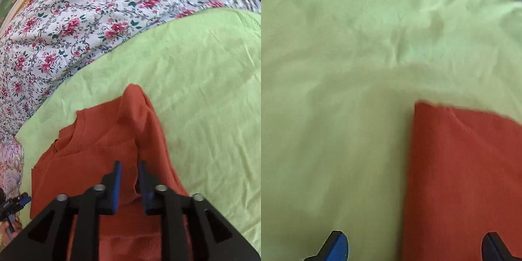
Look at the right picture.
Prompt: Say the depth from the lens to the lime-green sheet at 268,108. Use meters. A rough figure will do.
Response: 0.14 meters

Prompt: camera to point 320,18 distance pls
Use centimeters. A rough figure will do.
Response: 19 centimeters

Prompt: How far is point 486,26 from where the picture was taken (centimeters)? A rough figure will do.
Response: 25 centimeters

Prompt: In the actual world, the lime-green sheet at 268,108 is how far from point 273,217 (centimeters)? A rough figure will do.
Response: 7 centimeters

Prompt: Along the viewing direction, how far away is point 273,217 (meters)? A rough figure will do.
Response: 0.11 meters

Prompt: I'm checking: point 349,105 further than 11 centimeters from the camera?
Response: Yes

